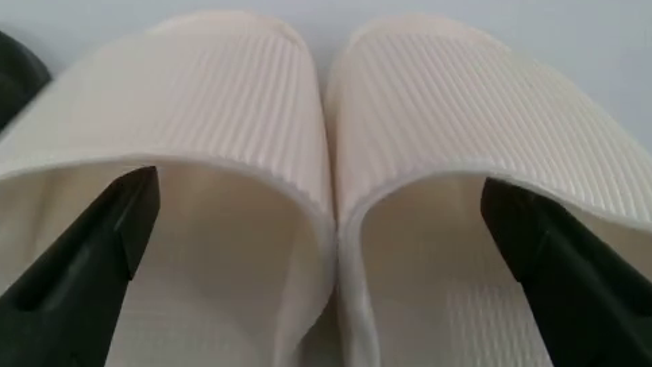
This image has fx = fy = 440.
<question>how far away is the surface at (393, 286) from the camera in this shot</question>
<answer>Maybe 15.3 centimeters.</answer>
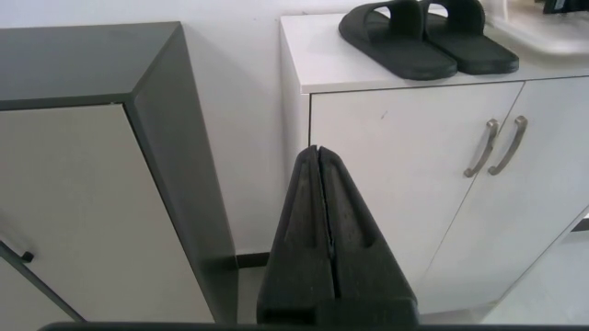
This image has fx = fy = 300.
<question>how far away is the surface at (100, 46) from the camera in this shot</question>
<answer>Maybe 36.3 centimeters.</answer>
